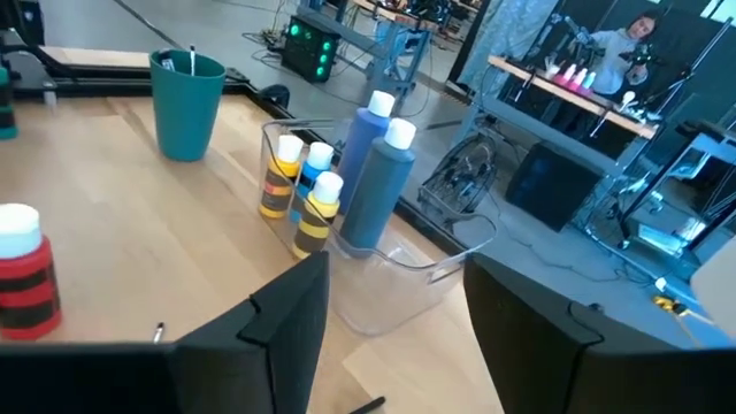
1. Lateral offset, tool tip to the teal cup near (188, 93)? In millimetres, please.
Should be 220mm left.
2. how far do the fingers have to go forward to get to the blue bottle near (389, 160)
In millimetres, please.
About 275mm along the axis.
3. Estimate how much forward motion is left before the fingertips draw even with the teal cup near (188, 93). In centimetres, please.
The teal cup near (188, 93): 35.7cm.
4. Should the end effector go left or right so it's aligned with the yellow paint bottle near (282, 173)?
It's left for the yellow paint bottle near (282, 173).
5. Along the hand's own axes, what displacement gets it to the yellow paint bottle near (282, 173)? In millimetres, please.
Move the gripper 98mm left, 51mm down and 279mm forward.
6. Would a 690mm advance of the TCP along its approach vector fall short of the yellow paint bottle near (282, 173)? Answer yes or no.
no
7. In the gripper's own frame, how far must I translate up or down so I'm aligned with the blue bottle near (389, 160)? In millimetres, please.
In the tool frame, the vertical correction needed to align with the blue bottle near (389, 160) is 37mm down.
